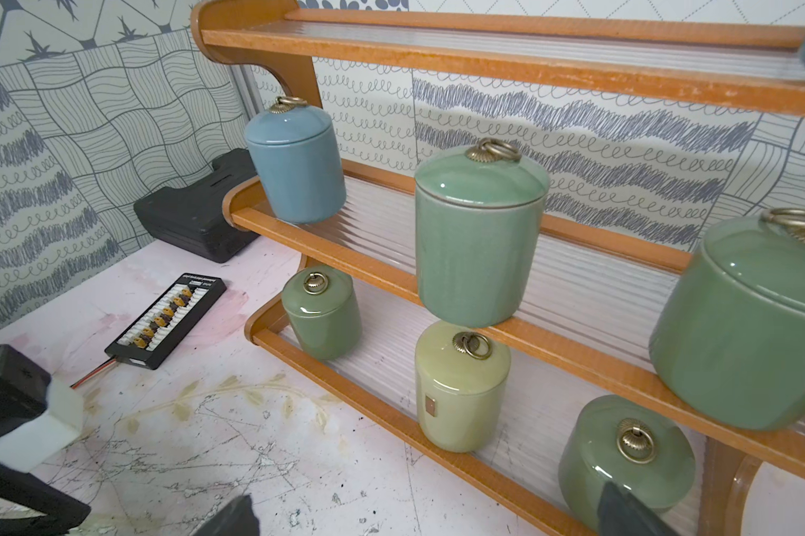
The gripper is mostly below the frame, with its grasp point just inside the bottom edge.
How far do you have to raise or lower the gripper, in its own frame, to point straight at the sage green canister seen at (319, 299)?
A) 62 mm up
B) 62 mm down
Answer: B
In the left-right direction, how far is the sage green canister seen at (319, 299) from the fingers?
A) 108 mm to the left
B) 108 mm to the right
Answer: A
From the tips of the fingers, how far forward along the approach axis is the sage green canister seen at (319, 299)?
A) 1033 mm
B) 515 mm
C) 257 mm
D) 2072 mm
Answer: C
